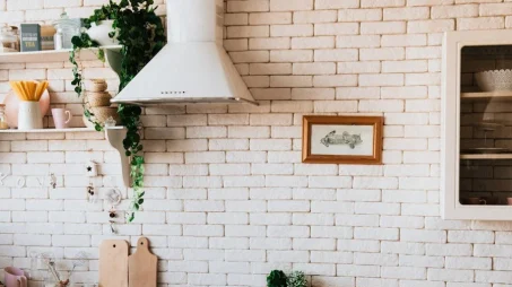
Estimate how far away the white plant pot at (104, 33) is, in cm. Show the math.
Edge pixels: (87, 34), (116, 34)
Real size ≈ 14.9 cm
Size in the image = 116 − 87 = 29 px
Focal length ≈ 770 px
Depth = focal length × real size ÷ size in the image = 770 × 14.9 ÷ 29 = 395.6 cm
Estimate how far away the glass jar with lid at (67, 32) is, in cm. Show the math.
Edge pixels: (64, 11), (64, 49)
Real size ≈ 19.8 cm
Size in the image = 49 − 11 = 38 px
Depth = focal length × real size ÷ size in the image = 770 × 19.8 ÷ 38 = 401.2 cm
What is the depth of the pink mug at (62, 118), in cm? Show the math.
Edge pixels: (61, 108), (61, 128)
Real size ≈ 11.2 cm
Size in the image = 128 − 108 = 20 px
Depth = focal length × real size ÷ size in the image = 770 × 11.2 ÷ 20 = 431.2 cm
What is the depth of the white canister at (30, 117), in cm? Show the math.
Edge pixels: (29, 100), (29, 130)
Real size ≈ 15.8 cm
Size in the image = 130 − 100 = 30 px
Depth = focal length × real size ÷ size in the image = 770 × 15.8 ÷ 30 = 405.5 cm
